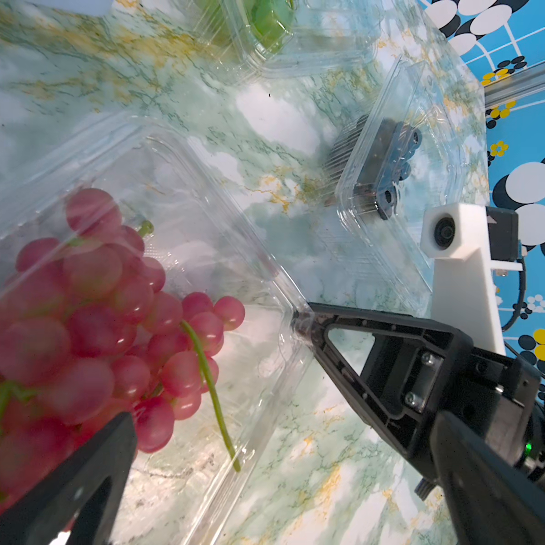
- Estimate how far the container at (x=127, y=157) sits to the left or right of the gripper tips. I need it in centimeters.
- left: 8.1 centimeters
- Teleop check — nudging the hand 26 centimeters forward, would it still be short of the container at (x=127, y=157)?
- no
- What's the end-effector-frame vertical offset between the gripper's line and the container at (x=127, y=157)? I need it in centimeters.
- up: 5.8 centimeters
